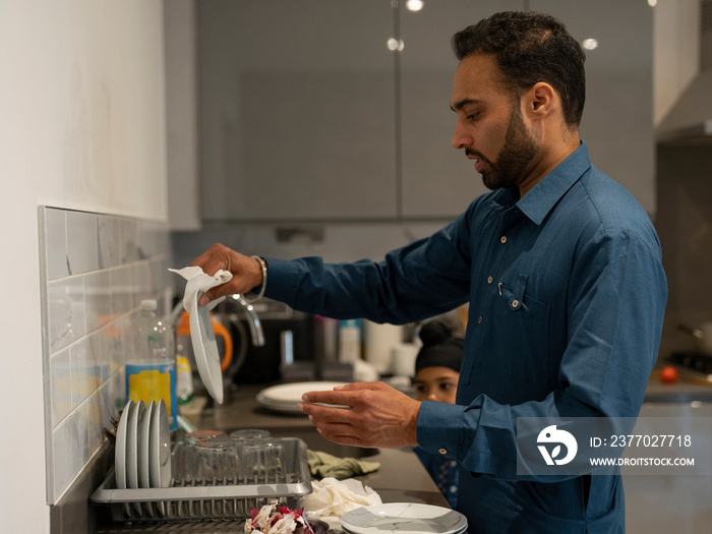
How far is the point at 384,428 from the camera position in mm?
1013

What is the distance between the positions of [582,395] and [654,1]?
2.06 metres

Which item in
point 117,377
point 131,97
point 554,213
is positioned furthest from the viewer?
point 131,97

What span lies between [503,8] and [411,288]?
4.55ft

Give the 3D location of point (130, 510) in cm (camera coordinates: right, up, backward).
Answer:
(-35, -38, -117)

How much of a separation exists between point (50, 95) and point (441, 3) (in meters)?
1.74

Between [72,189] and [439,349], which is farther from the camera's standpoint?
[439,349]

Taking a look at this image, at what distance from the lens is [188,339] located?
2.11 metres

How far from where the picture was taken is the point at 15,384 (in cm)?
89

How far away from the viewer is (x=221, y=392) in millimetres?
1255

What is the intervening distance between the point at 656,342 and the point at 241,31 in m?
1.86

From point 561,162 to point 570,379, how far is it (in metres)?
0.38

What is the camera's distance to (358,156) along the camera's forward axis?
2498 millimetres

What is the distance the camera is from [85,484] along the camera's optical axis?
1.14m

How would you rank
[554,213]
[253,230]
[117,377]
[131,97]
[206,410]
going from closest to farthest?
[554,213]
[117,377]
[131,97]
[206,410]
[253,230]

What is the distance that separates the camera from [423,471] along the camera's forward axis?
1515mm

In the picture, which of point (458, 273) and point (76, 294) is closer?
point (76, 294)

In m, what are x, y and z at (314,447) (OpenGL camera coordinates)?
(-0.10, -0.45, -1.87)

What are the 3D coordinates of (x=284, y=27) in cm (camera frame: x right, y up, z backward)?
(-24, 79, -246)

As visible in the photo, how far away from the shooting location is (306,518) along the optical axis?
1.09 meters

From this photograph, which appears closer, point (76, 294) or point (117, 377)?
point (76, 294)

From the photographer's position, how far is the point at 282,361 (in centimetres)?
264

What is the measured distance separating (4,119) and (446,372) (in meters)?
1.24
